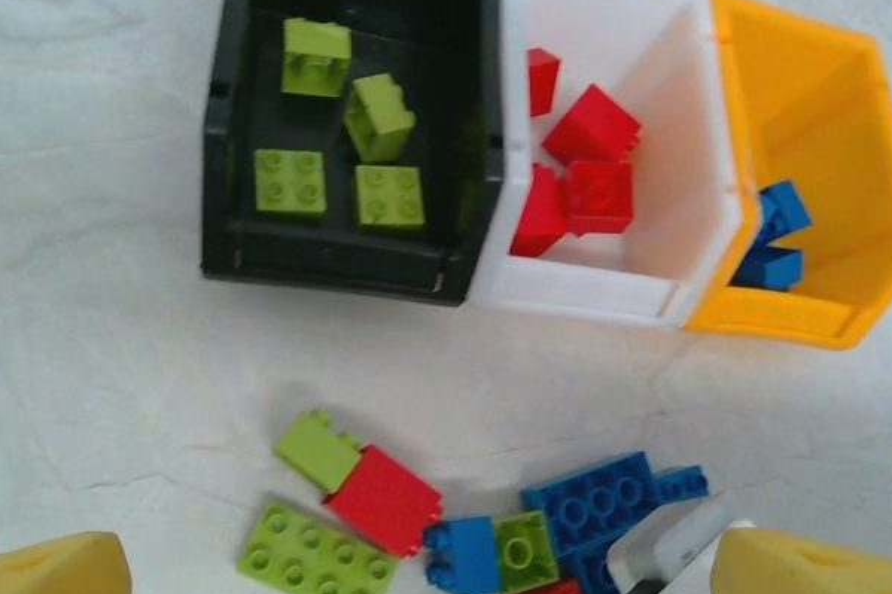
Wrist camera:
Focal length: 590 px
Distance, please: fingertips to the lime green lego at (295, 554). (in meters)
0.172

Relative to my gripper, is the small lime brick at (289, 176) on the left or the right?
left

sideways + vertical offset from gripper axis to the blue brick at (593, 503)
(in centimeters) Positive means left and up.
[-8.5, -12.0]

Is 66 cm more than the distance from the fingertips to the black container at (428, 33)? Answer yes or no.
Yes.

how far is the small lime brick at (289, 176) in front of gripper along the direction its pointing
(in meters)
0.216

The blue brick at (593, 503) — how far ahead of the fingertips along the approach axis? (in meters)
0.148

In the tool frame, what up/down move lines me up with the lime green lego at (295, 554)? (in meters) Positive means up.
-0.118

